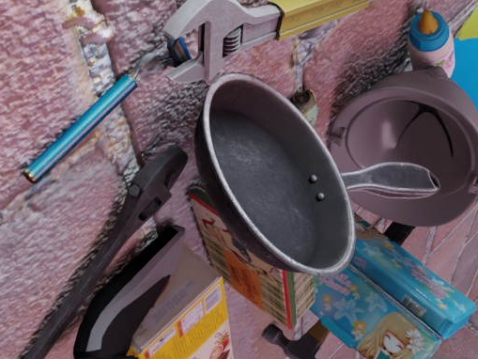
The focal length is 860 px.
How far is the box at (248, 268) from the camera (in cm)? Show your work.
Edge pixels: (186, 197), (313, 299)
True span ≈ 16.3 cm
Span in the image = √((313 − 186)² + (299 − 197)²) = 163 px
Distance from the camera = focal length × true span ÷ span in the image = 860 × 16.3 ÷ 163 = 86.0 cm
